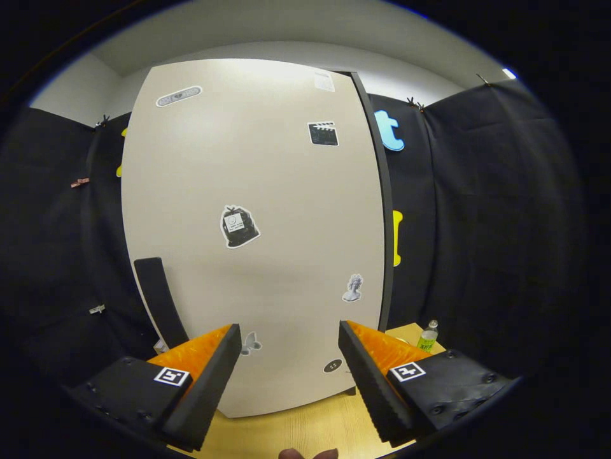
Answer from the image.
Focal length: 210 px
Input: Camera distance of point (x=400, y=273) (millimetres)?
Output: Point (x=400, y=273) sits about 1005mm away.
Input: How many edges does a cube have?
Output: A cube has 12 edges.
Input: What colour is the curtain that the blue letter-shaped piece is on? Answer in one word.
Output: Black
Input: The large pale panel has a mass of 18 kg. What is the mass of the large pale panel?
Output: The large pale panel has a mass of 18 kg.
Input: Distance of the point at pixel (x=428, y=336) from the lens (millimetres)?
Output: That's 516mm.
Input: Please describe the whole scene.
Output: A large pale panel decorated with several black, white and grey stickers stands in front of black cloth hangings. Two gripper fingers with orange parts and square black-and-white markers reach in from the bottom. Blue and yellow shapes show on the dark cloth, and there is a pale wooden surface below.
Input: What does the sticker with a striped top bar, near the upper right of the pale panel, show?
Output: A film clapperboard
